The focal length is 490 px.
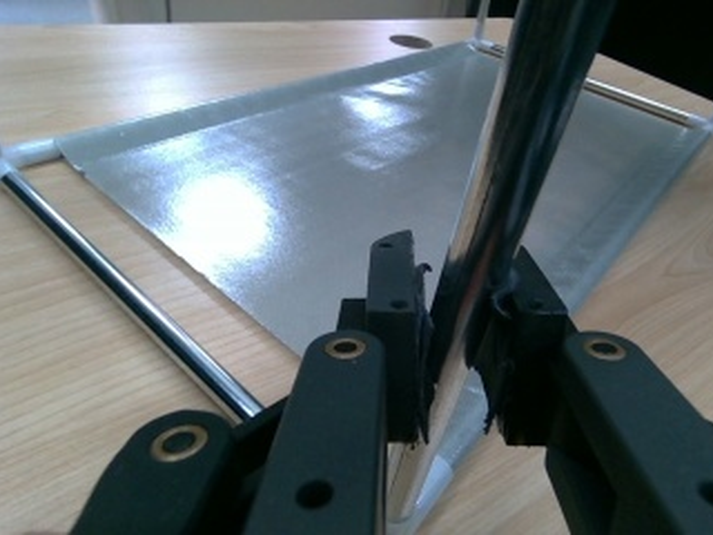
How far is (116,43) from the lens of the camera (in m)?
0.43

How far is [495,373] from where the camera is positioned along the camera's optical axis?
0.08 meters

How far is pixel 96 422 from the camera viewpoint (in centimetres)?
16.3

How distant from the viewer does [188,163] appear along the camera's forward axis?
28.9 cm

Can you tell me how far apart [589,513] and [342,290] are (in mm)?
162

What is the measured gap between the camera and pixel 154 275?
217 mm

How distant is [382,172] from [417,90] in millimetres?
154

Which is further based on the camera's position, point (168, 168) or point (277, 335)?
point (168, 168)

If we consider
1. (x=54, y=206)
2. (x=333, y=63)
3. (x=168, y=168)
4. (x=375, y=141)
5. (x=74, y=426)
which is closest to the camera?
(x=74, y=426)

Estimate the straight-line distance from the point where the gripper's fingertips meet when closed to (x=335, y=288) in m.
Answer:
0.11

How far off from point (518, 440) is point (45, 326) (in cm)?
18.1

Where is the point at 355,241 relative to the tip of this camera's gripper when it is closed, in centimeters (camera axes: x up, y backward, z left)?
(2.1, -13.6, 1.9)

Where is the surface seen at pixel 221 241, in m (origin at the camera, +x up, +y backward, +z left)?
(0.012, -0.239, 0.064)

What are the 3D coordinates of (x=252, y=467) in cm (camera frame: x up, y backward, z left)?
(-2.8, -7.0, 1.4)

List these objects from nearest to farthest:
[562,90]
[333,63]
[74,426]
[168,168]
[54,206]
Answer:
1. [562,90]
2. [74,426]
3. [54,206]
4. [168,168]
5. [333,63]

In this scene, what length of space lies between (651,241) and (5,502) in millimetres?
313

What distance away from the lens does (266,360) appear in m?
0.19

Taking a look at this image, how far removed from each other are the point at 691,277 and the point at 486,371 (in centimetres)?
22.7

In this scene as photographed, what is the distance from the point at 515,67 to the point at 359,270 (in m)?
0.17

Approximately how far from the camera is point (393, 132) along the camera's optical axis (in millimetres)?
349

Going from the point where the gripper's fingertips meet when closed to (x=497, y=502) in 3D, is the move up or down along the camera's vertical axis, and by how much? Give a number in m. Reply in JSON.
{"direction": "down", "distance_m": 0.068}

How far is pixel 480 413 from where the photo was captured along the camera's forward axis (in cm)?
17.8

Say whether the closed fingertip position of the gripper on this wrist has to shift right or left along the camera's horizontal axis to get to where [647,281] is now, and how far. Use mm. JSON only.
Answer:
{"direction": "right", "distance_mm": 135}

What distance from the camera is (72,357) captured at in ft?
0.59

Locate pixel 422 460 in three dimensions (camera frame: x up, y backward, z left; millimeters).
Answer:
(-45, -111, -15)

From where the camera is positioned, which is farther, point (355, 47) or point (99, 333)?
point (355, 47)

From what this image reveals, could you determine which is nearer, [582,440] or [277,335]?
[582,440]
